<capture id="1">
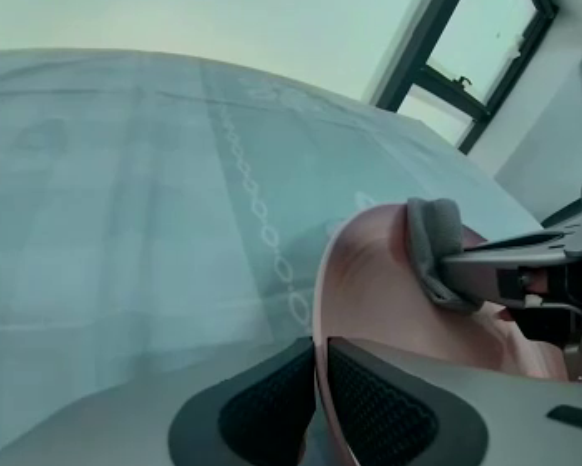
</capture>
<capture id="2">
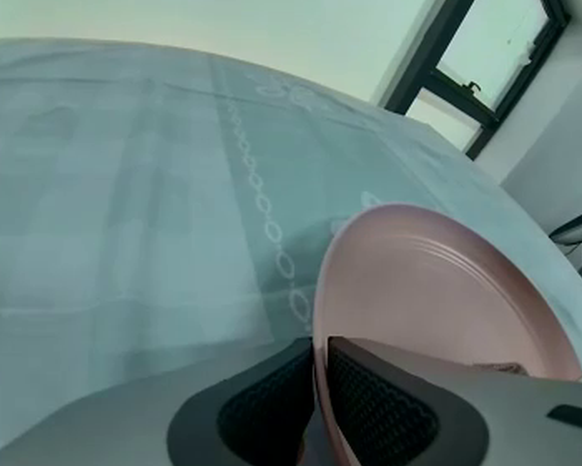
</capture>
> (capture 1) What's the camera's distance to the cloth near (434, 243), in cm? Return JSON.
{"result_cm": 18.3}
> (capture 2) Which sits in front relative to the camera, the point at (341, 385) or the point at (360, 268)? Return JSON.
{"result": "point at (341, 385)"}
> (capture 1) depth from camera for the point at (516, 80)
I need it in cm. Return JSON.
{"result_cm": 102.0}
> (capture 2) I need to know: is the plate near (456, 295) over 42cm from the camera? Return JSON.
{"result": false}
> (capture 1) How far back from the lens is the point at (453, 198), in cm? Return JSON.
{"result_cm": 34.9}
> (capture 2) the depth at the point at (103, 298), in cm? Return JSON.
{"result_cm": 10.6}
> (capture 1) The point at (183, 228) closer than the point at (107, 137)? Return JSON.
{"result": true}
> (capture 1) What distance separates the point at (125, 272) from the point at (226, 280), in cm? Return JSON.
{"result_cm": 5.5}
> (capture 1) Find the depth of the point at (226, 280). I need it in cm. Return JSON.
{"result_cm": 14.2}
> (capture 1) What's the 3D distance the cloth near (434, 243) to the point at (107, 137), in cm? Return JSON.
{"result_cm": 29.4}
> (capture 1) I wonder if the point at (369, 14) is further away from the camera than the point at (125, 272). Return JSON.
{"result": true}
